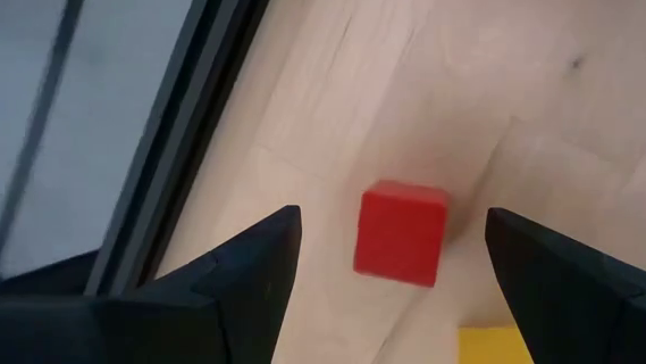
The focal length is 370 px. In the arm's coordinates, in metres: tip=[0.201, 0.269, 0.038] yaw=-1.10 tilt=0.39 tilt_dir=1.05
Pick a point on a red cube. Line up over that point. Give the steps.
Red cube: at (401, 233)
Going straight down, the gripper lands at: (402, 221)
Offset right in the picture ≈ 0.000 m
Offset up in the picture ≈ -0.004 m
Picture right, in the arm's axes = (cos(yaw), sin(yaw)) = (cos(-1.10), sin(-1.10)) = (0.454, -0.891)
Picture up, in the arm's axes = (-sin(yaw), cos(yaw)) = (0.891, 0.454)
Move = offset right × picture right + offset up × picture up = 0.000 × (0.454, -0.891) + (-0.004) × (0.891, 0.454) = (-0.004, -0.002) m
Target = tip + move = (0.201, 0.269) + (-0.004, -0.002) = (0.197, 0.267) m
Length of the move = √((-0.004)² + (-0.002)²) = 0.004 m
Lined up before the move (within 0.02 m)? 0.004 < 0.02, so yes
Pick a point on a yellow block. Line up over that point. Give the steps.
Yellow block: at (494, 345)
Going straight down, the gripper lands at: (402, 221)
Offset right in the picture ≈ 0.032 m
Offset up in the picture ≈ -0.051 m
Picture right, in the arm's axes = (cos(yaw), sin(yaw)) = (cos(-1.10), sin(-1.10)) = (0.454, -0.891)
Picture up, in the arm's axes = (-sin(yaw), cos(yaw)) = (0.891, 0.454)
Move = offset right × picture right + offset up × picture up = 0.032 × (0.454, -0.891) + (-0.051) × (0.891, 0.454) = (-0.031, -0.052) m
Target = tip + move = (0.201, 0.269) + (-0.031, -0.052) = (0.170, 0.217) m
Length of the move = √((-0.031)² + (-0.052)²) = 0.061 m
Lined up before the move (within 0.02 m)? 0.061 ≥ 0.02, so no
